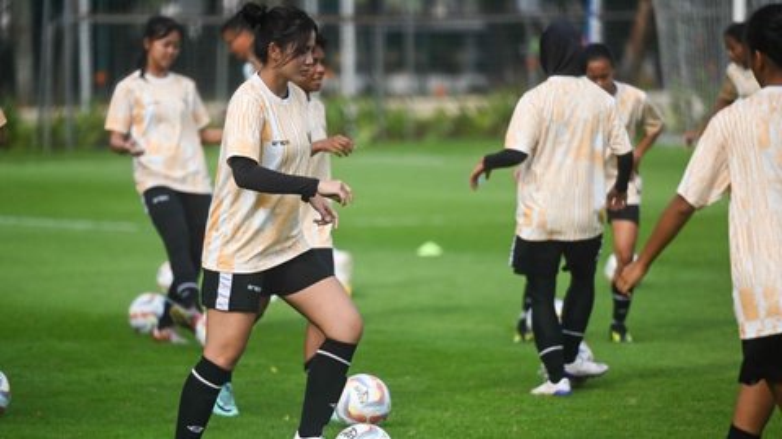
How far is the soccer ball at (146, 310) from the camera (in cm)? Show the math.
Endpoints: (146, 292), (146, 333)
True size ≈ 30.6 cm
Size in pixels = 333 - 292 = 41 px
Focal length ≈ 3520 px
Distance from the camera = focal length · true size / size in pixels = 3520 · 30.6 / 41 = 2627.1 cm
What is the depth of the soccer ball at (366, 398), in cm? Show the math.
Endpoints: (336, 404), (391, 404)
True size ≈ 29.3 cm
Size in pixels = 391 - 336 = 55 px
Distance from the camera = focal length · true size / size in pixels = 3520 · 29.3 / 55 = 1875.2 cm
